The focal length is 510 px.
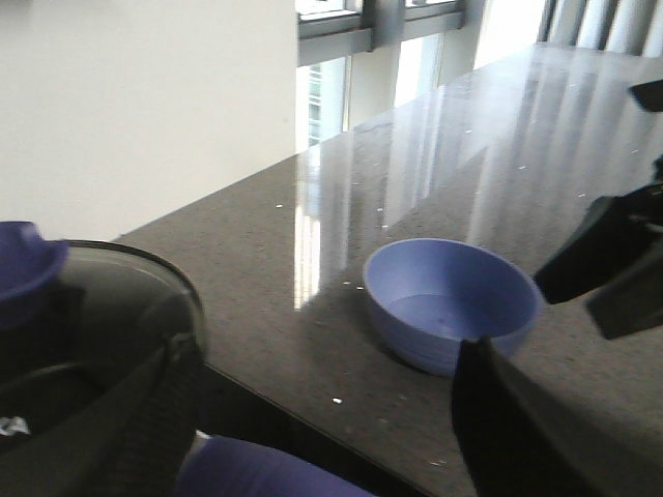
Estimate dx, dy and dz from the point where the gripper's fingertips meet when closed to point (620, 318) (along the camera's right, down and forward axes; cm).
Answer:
(14.0, 1.1, 13.5)

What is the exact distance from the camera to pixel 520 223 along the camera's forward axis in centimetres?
67.2

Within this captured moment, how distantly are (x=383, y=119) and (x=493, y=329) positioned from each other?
2.076ft

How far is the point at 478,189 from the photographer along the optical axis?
757 mm

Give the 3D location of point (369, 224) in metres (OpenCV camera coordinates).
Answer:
(0.048, -0.005, 0.652)

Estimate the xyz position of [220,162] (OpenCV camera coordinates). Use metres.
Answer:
(-0.150, -0.088, 0.685)

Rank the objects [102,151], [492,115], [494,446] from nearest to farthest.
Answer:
1. [494,446]
2. [102,151]
3. [492,115]

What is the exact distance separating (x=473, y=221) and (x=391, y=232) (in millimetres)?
119

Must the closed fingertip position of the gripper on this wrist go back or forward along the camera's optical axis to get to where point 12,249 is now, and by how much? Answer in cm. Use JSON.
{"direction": "forward", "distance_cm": 11.3}

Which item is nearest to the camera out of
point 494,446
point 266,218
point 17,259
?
point 494,446

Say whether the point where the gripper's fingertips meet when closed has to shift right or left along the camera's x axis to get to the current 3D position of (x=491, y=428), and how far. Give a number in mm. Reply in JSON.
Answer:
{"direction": "right", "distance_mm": 29}

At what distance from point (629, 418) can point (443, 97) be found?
89.9cm

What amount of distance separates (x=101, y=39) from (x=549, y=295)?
45.5 cm

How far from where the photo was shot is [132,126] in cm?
55.3

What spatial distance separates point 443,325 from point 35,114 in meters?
0.417

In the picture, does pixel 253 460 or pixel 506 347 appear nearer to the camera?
pixel 253 460

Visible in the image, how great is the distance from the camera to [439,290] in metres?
0.497

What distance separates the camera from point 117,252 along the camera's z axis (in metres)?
0.304

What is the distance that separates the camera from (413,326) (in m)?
0.383

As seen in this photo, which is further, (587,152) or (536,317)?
(587,152)

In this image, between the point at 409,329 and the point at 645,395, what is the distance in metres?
0.212

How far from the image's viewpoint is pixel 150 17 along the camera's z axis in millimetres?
531

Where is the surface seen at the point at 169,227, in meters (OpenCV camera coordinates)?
(-0.194, -0.001, 0.609)

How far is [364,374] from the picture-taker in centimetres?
42.7

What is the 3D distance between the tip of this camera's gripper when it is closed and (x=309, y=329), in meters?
0.360

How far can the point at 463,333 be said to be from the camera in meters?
0.468
